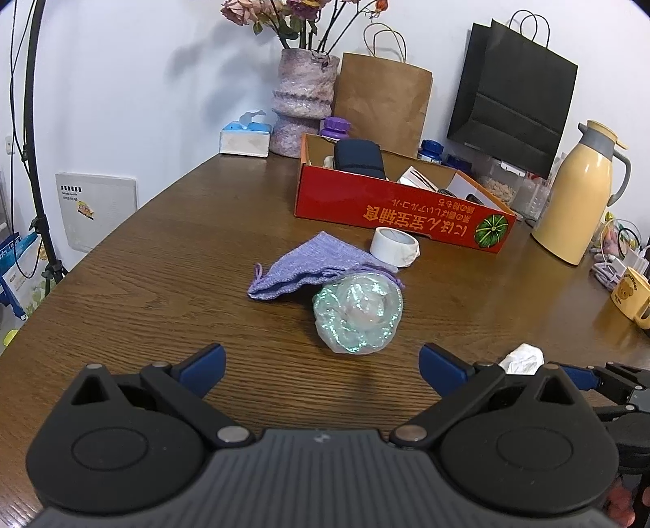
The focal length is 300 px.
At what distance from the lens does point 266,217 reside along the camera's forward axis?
14.44 inches

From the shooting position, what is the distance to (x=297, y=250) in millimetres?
306

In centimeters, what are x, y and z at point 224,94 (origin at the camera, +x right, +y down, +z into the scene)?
(-24.8, -44.5, 64.1)

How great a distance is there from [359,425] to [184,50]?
0.863 metres

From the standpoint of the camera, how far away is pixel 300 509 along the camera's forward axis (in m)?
0.038

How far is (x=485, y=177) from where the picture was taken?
0.621m

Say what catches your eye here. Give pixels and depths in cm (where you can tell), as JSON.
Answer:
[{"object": "red cardboard box", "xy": [398, 207], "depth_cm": 37.1}, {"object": "purple knitted pouch", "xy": [313, 264]}, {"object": "vase", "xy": [302, 106], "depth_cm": 54.2}, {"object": "yellow mug", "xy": [631, 298]}, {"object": "brown wooden table", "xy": [162, 284], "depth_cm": 23.4}, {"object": "iridescent clear cup", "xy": [358, 314]}]

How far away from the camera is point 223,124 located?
27.02 inches

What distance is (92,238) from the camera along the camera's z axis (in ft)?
2.932

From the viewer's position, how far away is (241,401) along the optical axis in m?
0.167

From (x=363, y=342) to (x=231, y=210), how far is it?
0.843 ft

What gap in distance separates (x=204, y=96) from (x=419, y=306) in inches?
28.49

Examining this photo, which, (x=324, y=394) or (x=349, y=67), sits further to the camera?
(x=349, y=67)

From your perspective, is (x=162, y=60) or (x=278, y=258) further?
(x=162, y=60)

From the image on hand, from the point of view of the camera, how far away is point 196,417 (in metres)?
0.064

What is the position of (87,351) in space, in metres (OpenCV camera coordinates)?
(-0.166, 0.057, 0.161)

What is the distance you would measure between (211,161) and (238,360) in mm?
450

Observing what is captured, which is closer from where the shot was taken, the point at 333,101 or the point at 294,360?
the point at 294,360
